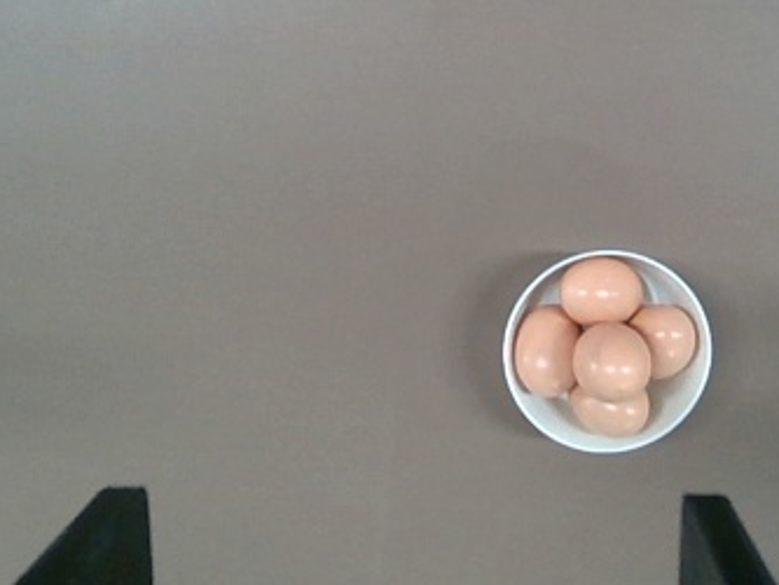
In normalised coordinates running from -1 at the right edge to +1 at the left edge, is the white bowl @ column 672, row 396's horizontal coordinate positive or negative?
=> negative
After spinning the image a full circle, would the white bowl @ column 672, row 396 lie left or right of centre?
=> right
